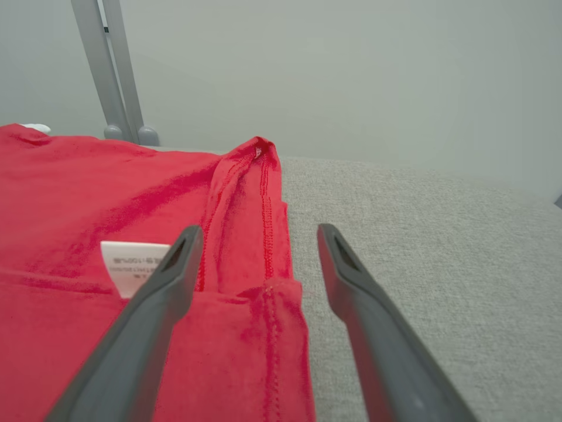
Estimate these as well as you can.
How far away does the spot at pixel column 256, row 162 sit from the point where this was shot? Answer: About 25.2 cm.
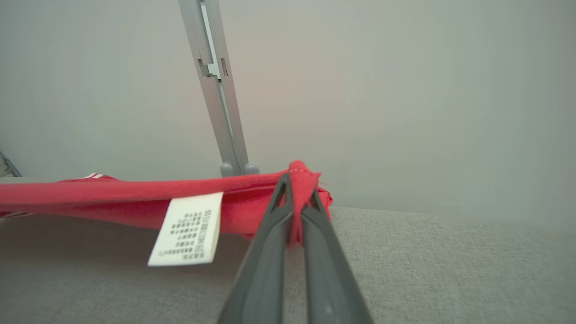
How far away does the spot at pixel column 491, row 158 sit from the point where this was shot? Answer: About 46.4 cm.
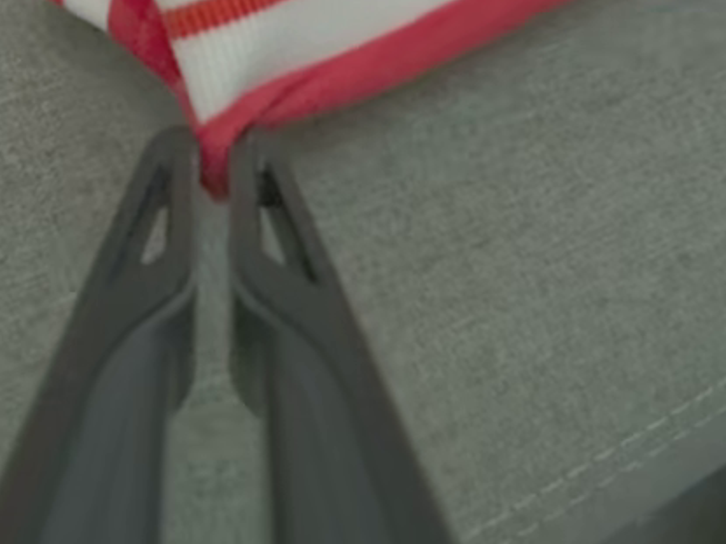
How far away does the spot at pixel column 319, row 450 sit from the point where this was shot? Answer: About 7.1 cm.
